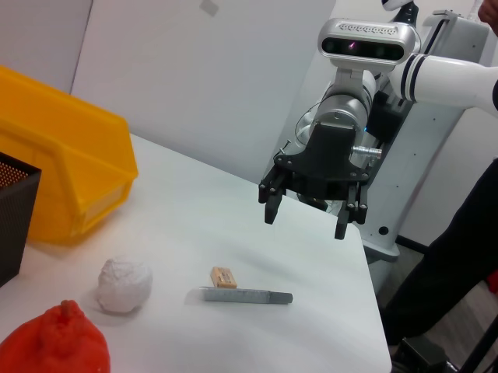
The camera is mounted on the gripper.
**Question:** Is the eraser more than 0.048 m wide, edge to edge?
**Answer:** no

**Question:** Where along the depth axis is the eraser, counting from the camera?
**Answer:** 0.536 m

